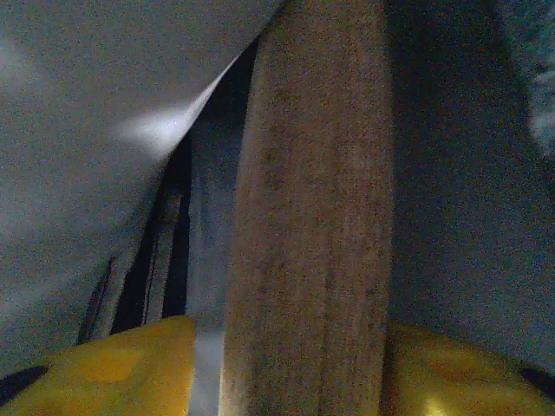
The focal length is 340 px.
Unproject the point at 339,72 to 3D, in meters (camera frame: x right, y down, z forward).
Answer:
(0.013, -0.029, 0.073)

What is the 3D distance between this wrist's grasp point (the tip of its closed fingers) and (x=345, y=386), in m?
0.031

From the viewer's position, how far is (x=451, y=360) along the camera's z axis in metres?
0.071

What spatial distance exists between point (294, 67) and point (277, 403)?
0.070 m

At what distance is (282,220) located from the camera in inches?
2.78

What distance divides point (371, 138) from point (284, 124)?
0.019 metres

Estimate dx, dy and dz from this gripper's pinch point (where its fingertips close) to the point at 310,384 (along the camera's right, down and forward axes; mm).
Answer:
(5, 0, -28)

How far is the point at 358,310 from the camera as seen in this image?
2.64 inches

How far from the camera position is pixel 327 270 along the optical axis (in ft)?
0.221

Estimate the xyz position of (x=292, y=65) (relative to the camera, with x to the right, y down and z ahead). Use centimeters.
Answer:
(0.3, -3.1, 7.5)

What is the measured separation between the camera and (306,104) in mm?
73

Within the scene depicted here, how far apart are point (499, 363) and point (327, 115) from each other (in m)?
0.060

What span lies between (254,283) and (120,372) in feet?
0.115

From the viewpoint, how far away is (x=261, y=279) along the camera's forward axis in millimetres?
70

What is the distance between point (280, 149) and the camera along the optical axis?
0.240 ft

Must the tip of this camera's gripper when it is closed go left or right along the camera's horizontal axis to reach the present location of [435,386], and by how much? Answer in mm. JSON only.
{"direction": "right", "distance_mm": 27}

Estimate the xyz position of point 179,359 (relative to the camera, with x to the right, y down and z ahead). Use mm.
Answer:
(-23, 35, 77)

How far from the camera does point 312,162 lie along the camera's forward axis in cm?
7.1

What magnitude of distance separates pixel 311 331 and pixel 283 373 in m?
0.010

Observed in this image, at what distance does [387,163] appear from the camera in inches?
2.84
